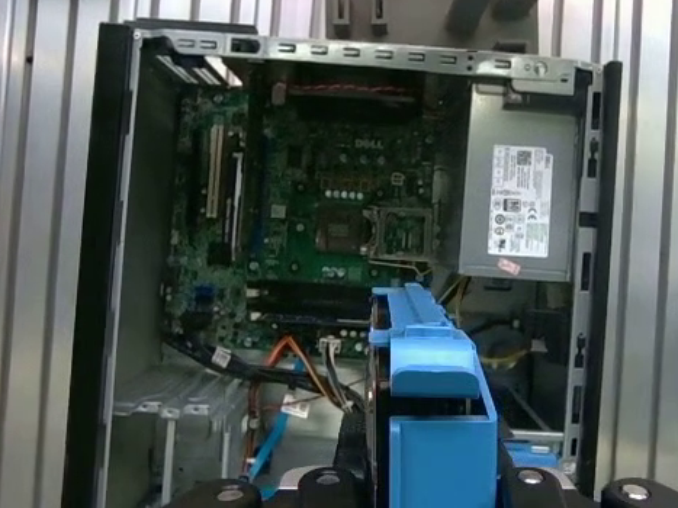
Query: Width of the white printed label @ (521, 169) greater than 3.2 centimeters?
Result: Yes.
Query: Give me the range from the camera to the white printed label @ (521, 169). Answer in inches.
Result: Around 16.0 inches.
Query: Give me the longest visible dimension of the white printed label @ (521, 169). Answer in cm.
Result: Around 7.8 centimeters.
